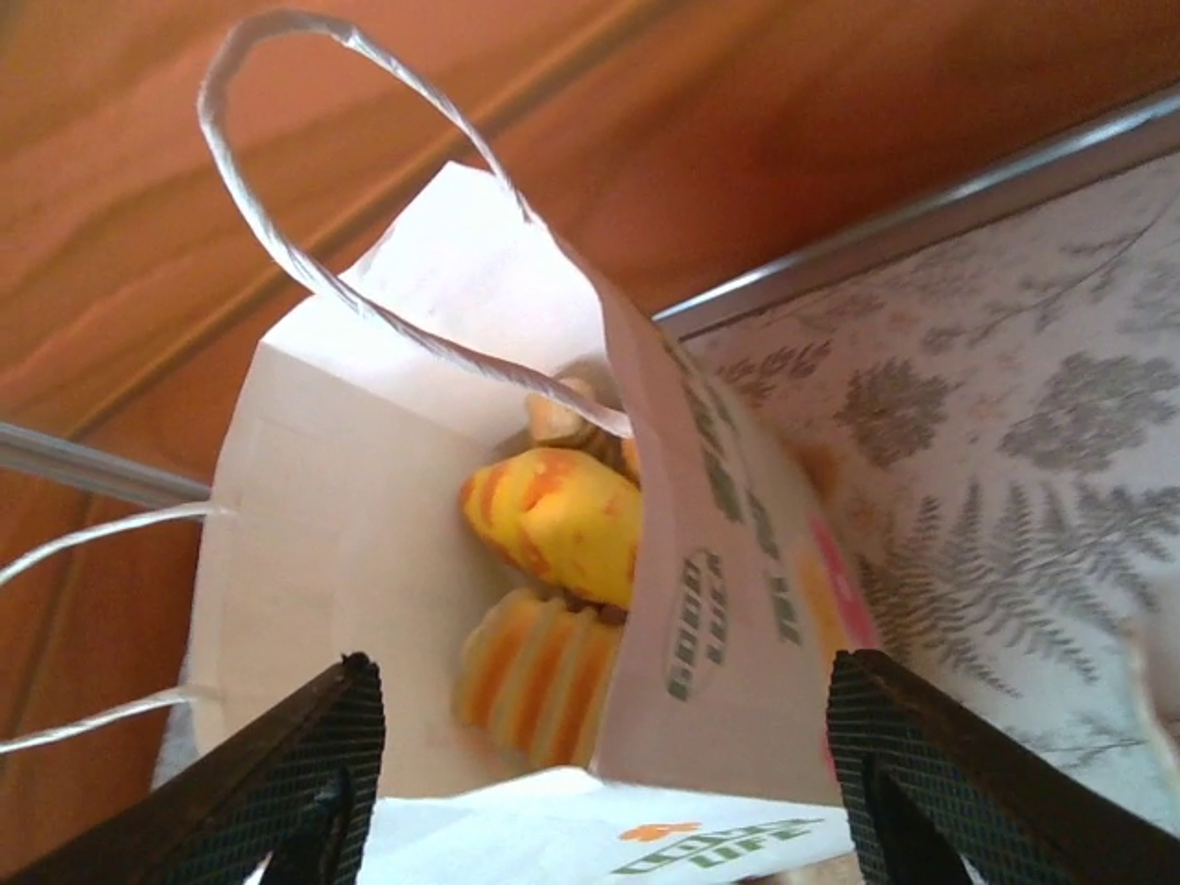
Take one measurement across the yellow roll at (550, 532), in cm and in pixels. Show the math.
True size ≈ 5.8 cm
Edge pixels: (533, 579), (582, 450)
Apparent size = √((582 - 533)² + (579 - 450)²) = 138 px
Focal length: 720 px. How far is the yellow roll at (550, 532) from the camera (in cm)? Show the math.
Distance = focal length · true size / apparent size = 720 · 5.8 / 138 = 30.3 cm
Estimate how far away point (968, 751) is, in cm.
6.5
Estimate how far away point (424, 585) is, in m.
0.305
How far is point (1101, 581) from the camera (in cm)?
30.0
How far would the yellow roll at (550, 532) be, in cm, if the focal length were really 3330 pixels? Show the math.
Distance = focal length · true size / apparent size = 3330 · 5.8 / 138 = 140.0 cm
